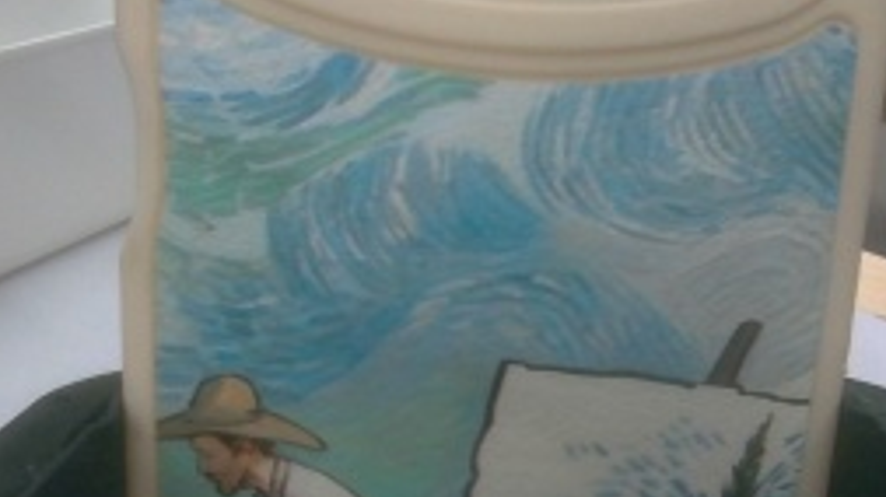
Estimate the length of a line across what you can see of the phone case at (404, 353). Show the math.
Actual size: about 6.9 cm
Endpoints: (127, 353), (842, 353)
Size in the image = 842 - 127 = 715 px
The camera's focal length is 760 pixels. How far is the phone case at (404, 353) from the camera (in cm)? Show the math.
Depth = focal length * actual size / size in the image = 760 * 6.9 / 715 = 7.3 cm
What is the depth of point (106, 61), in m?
0.316
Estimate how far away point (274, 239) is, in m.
0.069
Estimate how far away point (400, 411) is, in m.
0.072
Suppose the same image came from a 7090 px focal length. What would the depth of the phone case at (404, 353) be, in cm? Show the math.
Depth = focal length * actual size / size in the image = 7090 * 6.9 / 715 = 68.4 cm
